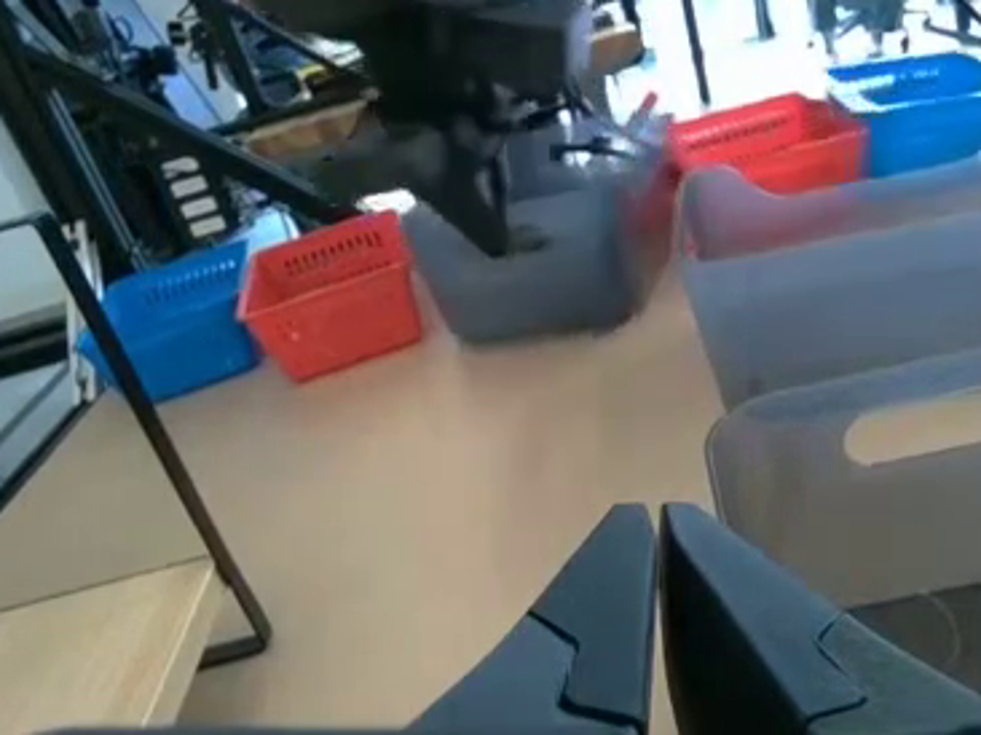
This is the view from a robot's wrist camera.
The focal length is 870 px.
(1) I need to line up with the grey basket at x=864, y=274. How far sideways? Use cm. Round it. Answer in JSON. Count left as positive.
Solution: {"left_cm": -10}
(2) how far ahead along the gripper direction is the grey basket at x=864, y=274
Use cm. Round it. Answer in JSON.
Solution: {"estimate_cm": 26}
